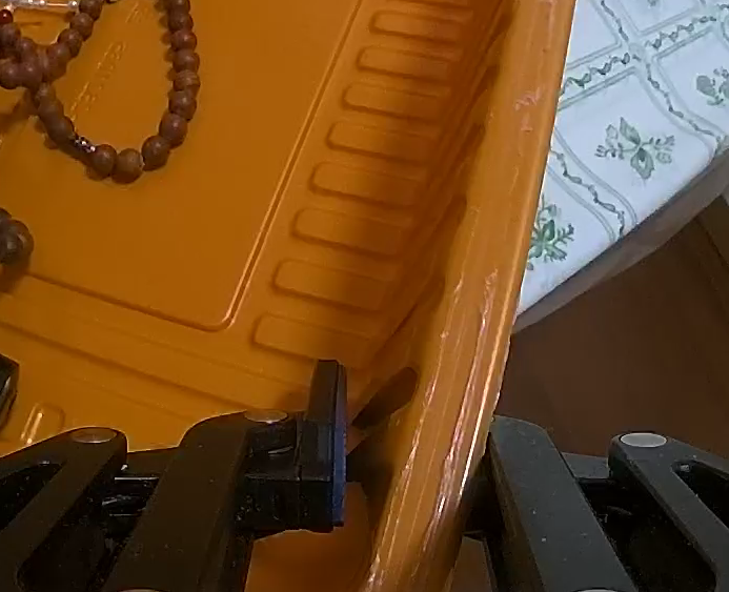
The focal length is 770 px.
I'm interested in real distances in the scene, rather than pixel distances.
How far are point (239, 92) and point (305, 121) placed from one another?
22mm

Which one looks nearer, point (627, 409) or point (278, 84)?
point (278, 84)

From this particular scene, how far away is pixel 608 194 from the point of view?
0.334 metres

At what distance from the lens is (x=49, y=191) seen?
199 mm

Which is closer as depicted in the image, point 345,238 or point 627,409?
point 345,238

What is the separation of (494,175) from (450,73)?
0.093 metres

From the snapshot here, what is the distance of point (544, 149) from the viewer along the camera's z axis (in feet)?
0.425

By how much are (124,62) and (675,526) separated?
0.199 meters

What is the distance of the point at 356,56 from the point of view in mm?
214

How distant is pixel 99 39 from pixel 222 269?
90 millimetres

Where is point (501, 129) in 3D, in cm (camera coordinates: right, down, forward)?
(2.3, -2.7, 12.8)

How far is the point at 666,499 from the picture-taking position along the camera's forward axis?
2.90 inches

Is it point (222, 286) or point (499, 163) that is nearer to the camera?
point (499, 163)

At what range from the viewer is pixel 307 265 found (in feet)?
0.618

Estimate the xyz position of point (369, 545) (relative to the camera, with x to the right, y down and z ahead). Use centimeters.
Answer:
(0.1, 3.3, 10.1)

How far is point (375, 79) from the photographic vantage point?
0.210 meters

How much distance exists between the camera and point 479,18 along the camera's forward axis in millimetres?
210

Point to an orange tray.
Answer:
[454, 57]
